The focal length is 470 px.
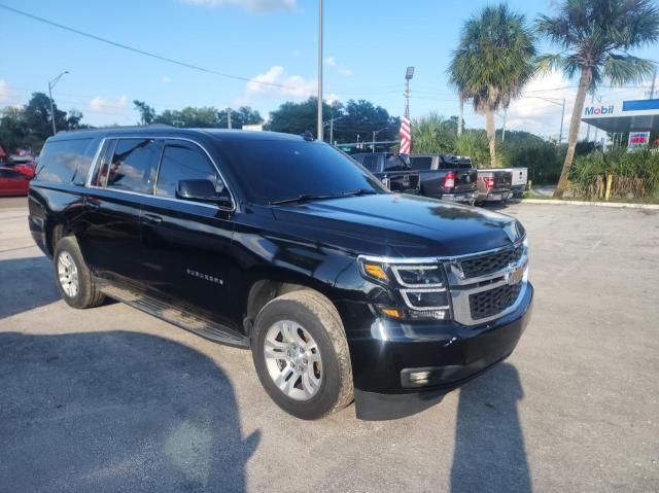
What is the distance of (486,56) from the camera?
20.9 meters

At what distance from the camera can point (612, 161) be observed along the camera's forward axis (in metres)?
17.2

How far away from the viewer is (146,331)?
4.71 m

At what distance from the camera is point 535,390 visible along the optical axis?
357cm

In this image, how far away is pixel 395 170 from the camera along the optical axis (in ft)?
43.3

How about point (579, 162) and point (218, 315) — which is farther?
point (579, 162)

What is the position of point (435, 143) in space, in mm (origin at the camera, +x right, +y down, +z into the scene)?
(5404, -5272, 24141)

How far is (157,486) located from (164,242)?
2.02 metres

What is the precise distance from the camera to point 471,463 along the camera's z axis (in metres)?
2.72

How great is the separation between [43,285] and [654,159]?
18.6 metres

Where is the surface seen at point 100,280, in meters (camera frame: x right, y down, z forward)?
(-2.44, 0.36, 5.02)

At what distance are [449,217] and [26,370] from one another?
360 centimetres

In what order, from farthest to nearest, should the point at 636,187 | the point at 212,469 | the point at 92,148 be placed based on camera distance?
the point at 636,187, the point at 92,148, the point at 212,469

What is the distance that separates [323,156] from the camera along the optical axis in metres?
4.51

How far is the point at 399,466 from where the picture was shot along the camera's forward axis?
8.89 ft

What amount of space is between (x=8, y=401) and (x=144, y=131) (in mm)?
2515

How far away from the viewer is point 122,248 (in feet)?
14.7

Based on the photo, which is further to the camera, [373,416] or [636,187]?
[636,187]

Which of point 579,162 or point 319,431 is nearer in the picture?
point 319,431

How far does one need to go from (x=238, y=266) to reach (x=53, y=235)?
3.44 metres

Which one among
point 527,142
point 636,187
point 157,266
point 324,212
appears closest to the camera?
point 324,212

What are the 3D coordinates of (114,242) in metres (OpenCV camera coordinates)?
(-2.08, -0.04, 4.56)

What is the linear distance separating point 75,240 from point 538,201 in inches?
653
